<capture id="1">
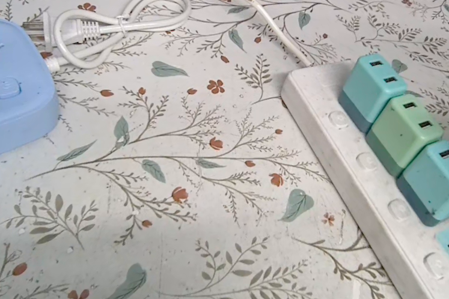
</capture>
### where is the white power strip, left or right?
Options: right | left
right

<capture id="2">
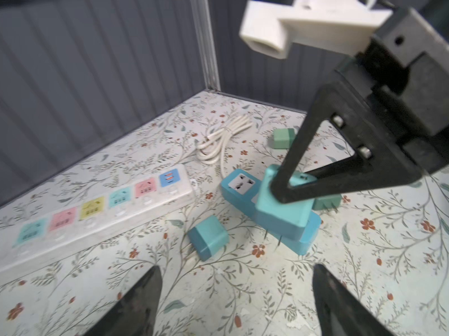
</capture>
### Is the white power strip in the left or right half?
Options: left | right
left

